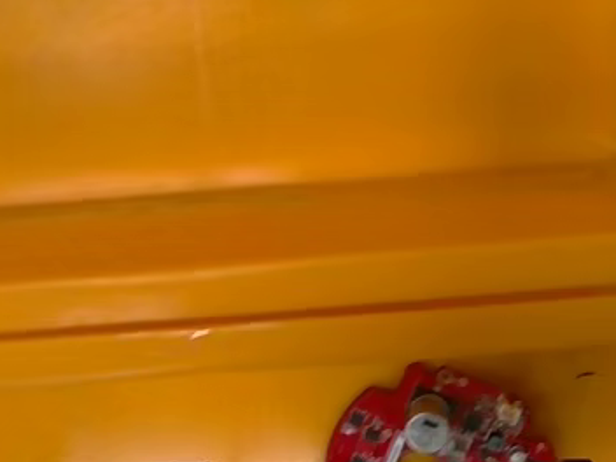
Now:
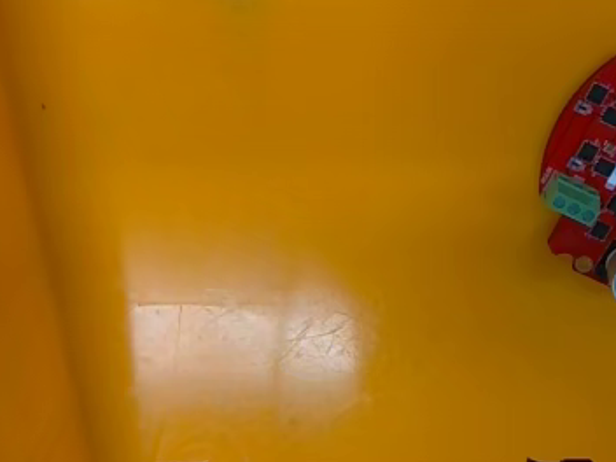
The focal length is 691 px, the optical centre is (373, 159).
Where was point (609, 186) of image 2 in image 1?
out of view
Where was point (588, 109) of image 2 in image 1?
[352, 430]
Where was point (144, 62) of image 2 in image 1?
out of view
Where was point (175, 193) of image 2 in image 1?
out of view
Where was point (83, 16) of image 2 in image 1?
out of view
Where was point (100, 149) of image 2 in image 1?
out of view
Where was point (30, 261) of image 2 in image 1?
out of view
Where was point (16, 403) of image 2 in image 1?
out of view
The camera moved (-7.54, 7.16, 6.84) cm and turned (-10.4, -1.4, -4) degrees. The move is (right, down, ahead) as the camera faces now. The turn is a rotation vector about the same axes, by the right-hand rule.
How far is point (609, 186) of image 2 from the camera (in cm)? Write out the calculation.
In image 1: out of view, so can't triangulate
Depth by eye ~ 22.5 cm
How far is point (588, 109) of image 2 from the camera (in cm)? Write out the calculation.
In image 1: (352, 430)
Lens distortion: small
Without the rotation = (352, 430) rotated by (10.4, 1.4, 4) degrees = (356, 292)
Shift in x = 356 - 588 = -232 px
Pixels from centre = 356 - 373 = -17 px
Depth = (focal length * move right - pixels from centre * move ahead) / shift = (691 * (-7.54) - (-17) * 6.84) / (-232) = (-5210.14 - (-116.28)) / (-232) = -5093.86 / (-232) = 22.0 cm
